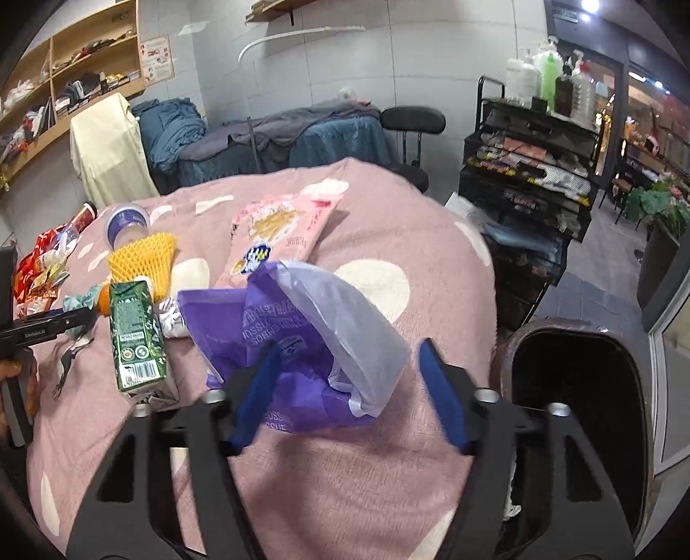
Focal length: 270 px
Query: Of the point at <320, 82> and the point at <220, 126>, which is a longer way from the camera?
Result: The point at <220, 126>.
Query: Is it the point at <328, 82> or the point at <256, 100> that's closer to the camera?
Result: The point at <328, 82>.
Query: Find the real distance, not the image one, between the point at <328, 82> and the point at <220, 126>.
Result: 1.29 metres.
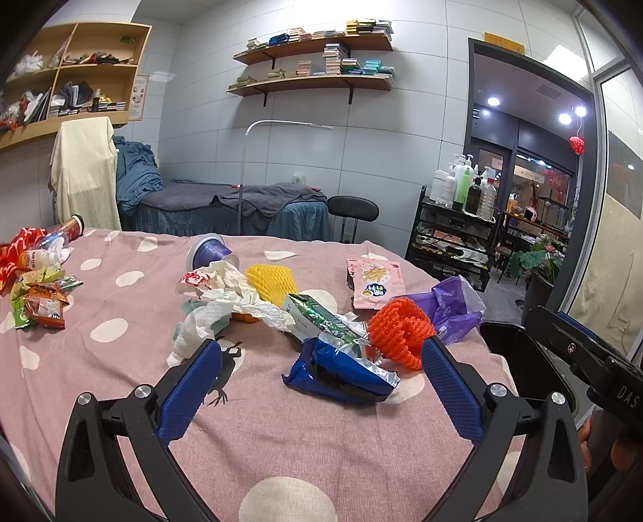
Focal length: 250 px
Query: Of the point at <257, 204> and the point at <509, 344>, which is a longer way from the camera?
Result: The point at <257, 204>.
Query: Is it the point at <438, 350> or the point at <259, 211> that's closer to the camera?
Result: The point at <438, 350>.
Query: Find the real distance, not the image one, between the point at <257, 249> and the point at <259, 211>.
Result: 0.54 metres.
